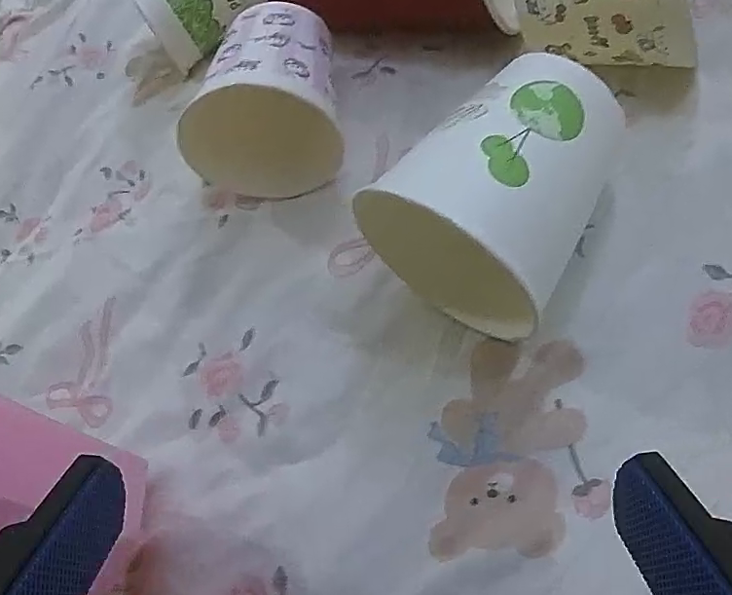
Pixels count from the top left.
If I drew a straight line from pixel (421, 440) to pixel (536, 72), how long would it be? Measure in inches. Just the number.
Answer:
5.1
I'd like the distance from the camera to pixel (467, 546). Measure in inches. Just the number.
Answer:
7.1
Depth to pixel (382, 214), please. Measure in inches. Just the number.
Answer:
7.2
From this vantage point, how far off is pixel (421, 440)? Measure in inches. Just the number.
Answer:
8.0
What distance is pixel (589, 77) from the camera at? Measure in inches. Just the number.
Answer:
7.1
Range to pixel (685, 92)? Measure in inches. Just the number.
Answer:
8.4
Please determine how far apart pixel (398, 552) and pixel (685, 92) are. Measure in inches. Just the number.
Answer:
8.3
